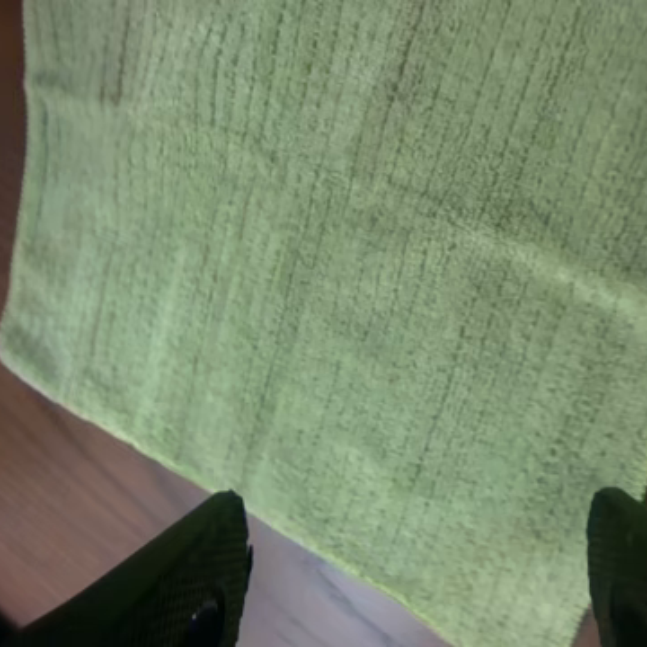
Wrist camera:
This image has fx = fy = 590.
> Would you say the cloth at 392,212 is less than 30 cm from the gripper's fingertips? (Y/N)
Y
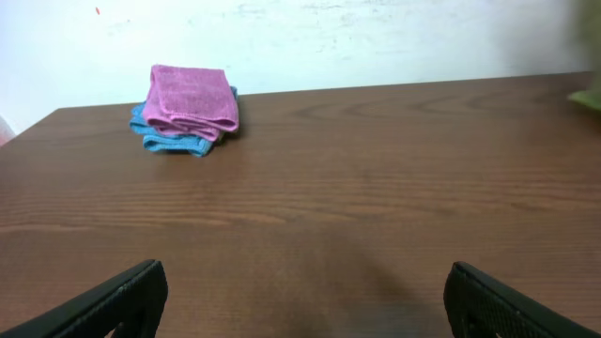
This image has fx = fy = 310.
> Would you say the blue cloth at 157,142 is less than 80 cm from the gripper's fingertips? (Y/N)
Y
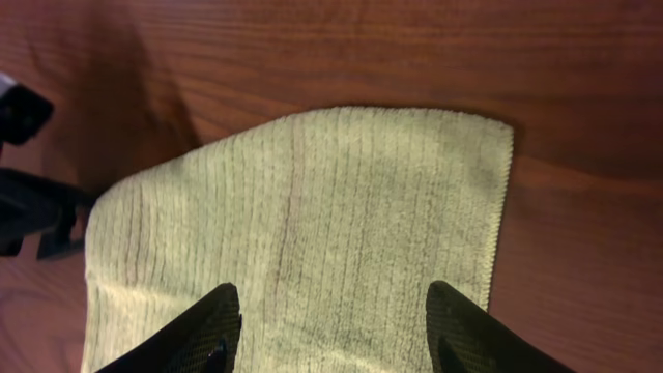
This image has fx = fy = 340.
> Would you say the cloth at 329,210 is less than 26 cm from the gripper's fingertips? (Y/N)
Y
